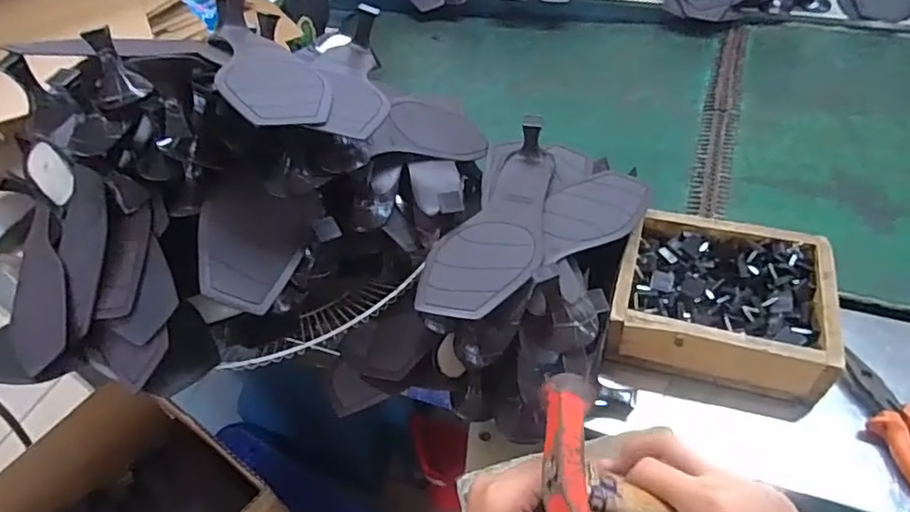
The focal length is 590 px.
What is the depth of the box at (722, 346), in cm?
53.9
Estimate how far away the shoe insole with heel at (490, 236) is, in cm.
51.5
